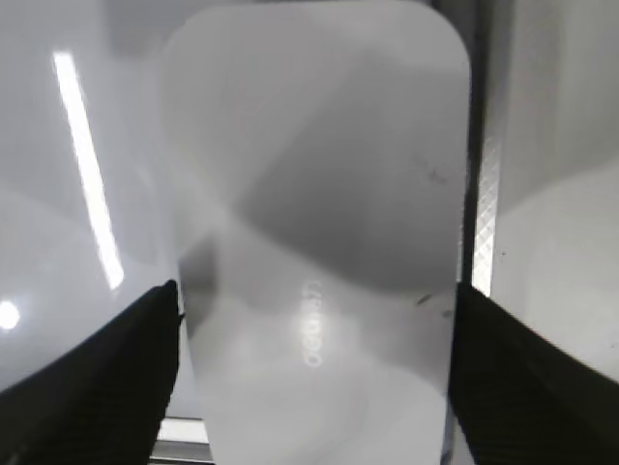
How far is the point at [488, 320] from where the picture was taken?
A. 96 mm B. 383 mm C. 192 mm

A

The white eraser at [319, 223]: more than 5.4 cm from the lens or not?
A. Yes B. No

A

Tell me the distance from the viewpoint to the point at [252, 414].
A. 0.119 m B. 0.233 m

A

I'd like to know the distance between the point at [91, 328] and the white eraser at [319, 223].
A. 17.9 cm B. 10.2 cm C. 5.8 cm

B

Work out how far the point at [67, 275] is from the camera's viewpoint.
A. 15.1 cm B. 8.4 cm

A

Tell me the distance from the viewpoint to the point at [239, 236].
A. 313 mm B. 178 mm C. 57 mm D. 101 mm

D

